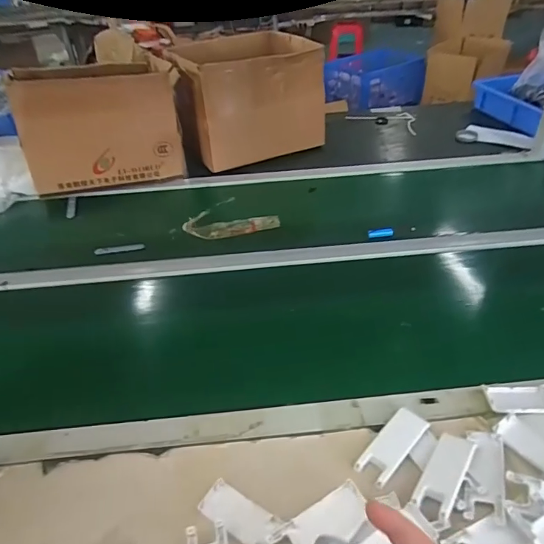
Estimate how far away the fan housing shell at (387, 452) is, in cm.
51.3
